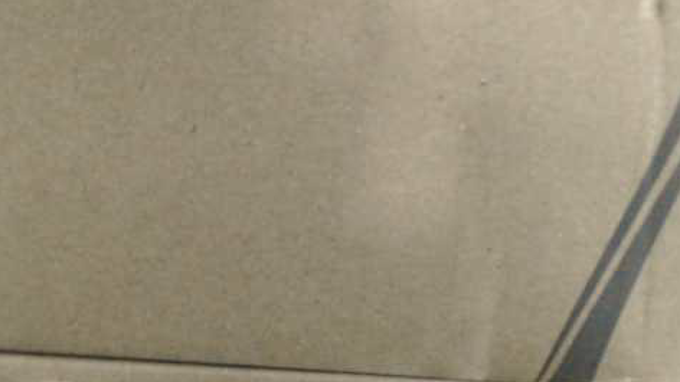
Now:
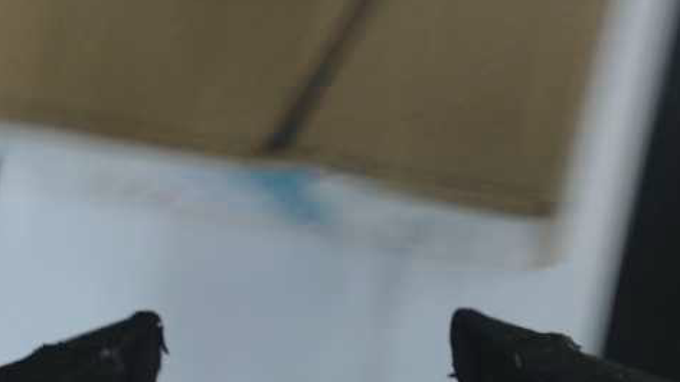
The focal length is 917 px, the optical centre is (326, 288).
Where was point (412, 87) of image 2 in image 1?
out of view
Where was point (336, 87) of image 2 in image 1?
out of view
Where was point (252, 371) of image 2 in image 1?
out of view
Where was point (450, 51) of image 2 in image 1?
out of view
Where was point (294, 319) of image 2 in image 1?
out of view
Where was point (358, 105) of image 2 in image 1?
out of view
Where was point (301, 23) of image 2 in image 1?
out of view
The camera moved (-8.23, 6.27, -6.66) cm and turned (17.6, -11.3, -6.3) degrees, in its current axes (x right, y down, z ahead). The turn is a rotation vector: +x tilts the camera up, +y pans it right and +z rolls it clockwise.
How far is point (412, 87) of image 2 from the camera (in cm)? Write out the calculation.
In image 1: out of view, so can't triangulate
Estimated depth: about 22.3 cm
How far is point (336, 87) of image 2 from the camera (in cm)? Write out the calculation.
In image 1: out of view, so can't triangulate
Estimated depth: about 22.8 cm
